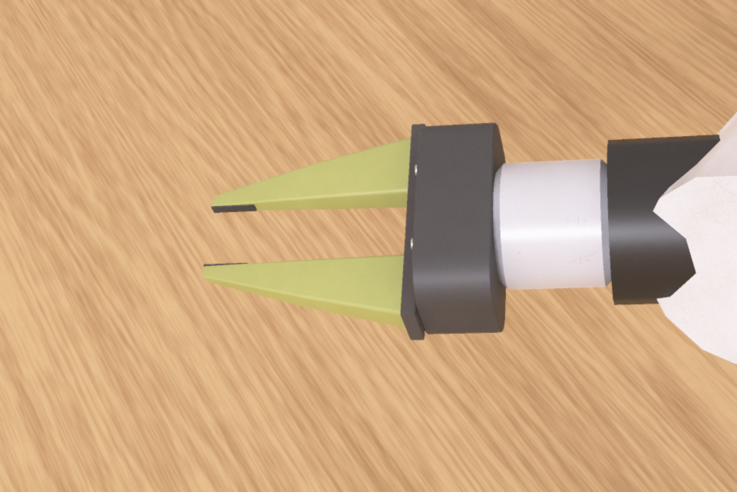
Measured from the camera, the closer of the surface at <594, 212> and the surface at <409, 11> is the surface at <594, 212>.
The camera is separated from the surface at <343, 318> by 31.3 inches.
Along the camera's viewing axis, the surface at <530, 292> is 32.2 inches out.
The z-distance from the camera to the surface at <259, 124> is 37.3 inches.
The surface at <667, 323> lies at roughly 31.5 inches from the camera.
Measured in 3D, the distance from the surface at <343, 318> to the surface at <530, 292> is 4.3 inches.
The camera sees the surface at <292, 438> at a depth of 28.5 inches.
